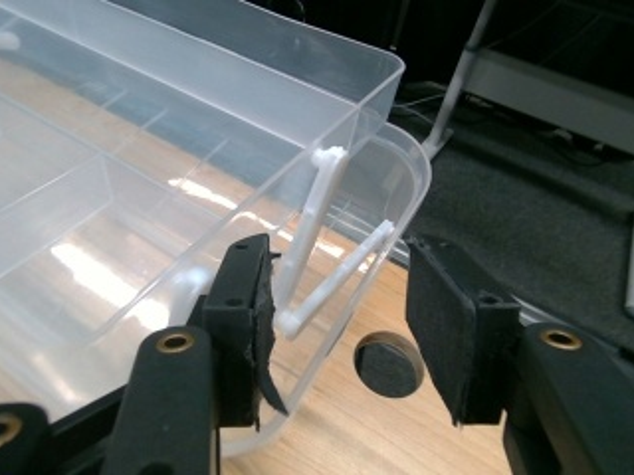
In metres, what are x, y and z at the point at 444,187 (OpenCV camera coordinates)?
(0.431, -0.171, 1.473)

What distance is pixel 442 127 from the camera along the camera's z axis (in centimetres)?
152.8

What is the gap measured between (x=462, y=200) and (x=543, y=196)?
1.009 ft

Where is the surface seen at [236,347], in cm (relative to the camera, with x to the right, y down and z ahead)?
(-1.4, 1.9, 7.3)

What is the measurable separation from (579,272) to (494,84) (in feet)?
2.08

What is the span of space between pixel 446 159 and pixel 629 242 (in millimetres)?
635

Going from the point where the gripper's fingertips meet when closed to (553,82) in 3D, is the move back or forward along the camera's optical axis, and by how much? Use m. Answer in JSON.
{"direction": "forward", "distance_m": 1.177}

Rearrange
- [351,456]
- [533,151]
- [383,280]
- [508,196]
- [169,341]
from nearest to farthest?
[169,341] → [351,456] → [383,280] → [508,196] → [533,151]

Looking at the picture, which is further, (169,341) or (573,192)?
(573,192)

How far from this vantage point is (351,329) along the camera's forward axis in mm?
313

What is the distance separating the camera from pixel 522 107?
138.4 cm

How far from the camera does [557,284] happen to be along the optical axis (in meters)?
1.25

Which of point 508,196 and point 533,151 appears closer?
point 508,196

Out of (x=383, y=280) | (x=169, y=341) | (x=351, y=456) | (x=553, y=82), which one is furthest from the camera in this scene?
(x=553, y=82)

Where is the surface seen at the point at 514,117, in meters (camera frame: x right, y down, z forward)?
(0.799, -0.487, 1.768)

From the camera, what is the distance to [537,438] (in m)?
0.07

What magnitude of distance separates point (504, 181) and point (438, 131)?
289mm

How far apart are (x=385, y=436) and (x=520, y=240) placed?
4.044ft

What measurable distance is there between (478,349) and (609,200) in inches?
69.95

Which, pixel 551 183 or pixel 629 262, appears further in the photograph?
pixel 551 183

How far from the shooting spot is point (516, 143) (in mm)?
1703

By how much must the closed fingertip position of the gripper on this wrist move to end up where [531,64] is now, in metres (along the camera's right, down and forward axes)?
(0.649, -0.535, 1.213)

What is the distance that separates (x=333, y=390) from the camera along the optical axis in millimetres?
281

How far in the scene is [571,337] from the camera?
0.229ft

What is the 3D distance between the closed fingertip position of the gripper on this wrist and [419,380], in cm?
21.9

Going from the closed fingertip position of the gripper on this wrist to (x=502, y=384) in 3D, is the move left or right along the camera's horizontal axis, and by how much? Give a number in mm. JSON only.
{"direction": "right", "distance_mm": 27}

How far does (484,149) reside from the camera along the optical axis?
64.90 inches
